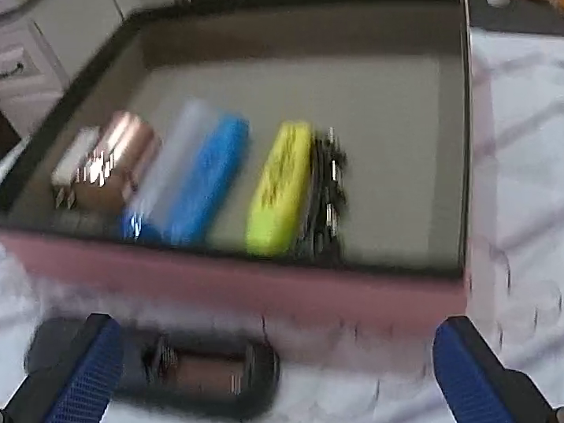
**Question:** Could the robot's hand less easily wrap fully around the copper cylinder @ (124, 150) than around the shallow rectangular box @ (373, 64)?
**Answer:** no

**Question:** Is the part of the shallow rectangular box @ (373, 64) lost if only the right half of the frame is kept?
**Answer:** no

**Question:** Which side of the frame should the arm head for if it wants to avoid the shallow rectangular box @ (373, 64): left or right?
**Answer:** left

